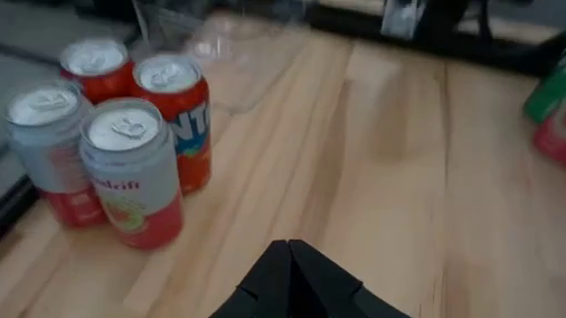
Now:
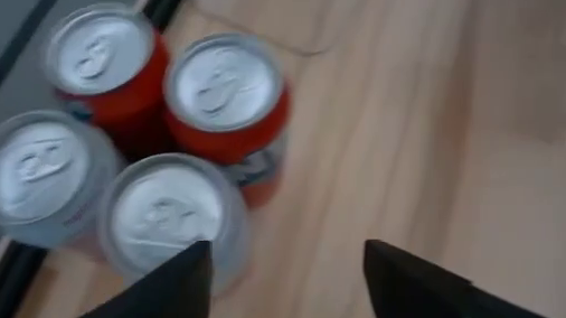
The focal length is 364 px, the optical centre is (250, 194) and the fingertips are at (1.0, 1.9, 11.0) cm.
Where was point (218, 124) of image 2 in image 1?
[162, 91]
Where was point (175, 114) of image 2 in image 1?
[138, 85]
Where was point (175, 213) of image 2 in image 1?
[131, 126]
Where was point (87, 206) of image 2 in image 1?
[73, 127]
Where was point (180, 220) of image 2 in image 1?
[134, 129]
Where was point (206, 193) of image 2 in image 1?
[152, 119]
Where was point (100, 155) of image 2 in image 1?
[85, 105]
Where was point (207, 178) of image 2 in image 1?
[154, 116]
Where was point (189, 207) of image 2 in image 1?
[140, 124]
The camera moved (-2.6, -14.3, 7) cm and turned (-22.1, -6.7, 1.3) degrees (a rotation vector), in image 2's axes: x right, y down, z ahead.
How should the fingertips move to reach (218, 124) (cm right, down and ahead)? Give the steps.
Same point in image 1: (162, 91)
Lens distortion: small
Without the rotation = (162, 91) rotated by (22.1, 6.7, -1.3) degrees = (188, -82)
Parallax in y = -82 - 124 = -206 px
Pixels from centre = -82 - 194 = -276 px
Depth = (focal length * move down - pixels from centre * move ahead) / parallax = (364 * (-14.3) - (-276) * 7) / (-206) = (-5205.2 - (-1932)) / (-206) = -3273.2 / (-206) = 15.9 cm
Right of the camera = (x - centre x) * depth / focal length = (218 - 250) * 15.9 / 364 = -1.4 cm
Down from the camera = (y - centre y) * depth / focal length = (124 - 194) * 15.9 / 364 = -3.1 cm
From the fingertips = (right, down, depth) - fingertips = (-1.4, -3.1, 15.9) - (1.0, 1.9, 11.0) = (-2.4, -5.0, 4.9) cm
Between the fingers? no
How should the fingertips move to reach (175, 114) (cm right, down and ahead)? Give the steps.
Same point in image 1: (138, 85)
Lens distortion: small
Without the rotation = (138, 85) rotated by (22.1, 6.7, -1.3) degrees = (160, -88)
Parallax in y = -88 - 114 = -202 px
Pixels from centre = -88 - 194 = -282 px
Depth = (focal length * move down - pixels from centre * move ahead) / parallax = (364 * (-14.3) - (-282) * 7) / (-202) = (-5205.2 - (-1974)) / (-202) = -3231.2 / (-202) = 16.0 cm
Right of the camera = (x - centre x) * depth / focal length = (175 - 250) * 16.0 / 364 = -3.3 cm
Down from the camera = (y - centre y) * depth / focal length = (114 - 194) * 16.0 / 364 = -3.5 cm
From the fingertips = (right, down, depth) - fingertips = (-3.3, -3.5, 16.0) - (1.0, 1.9, 11.0) = (-4.3, -5.4, 5.0) cm
Between the fingers? no
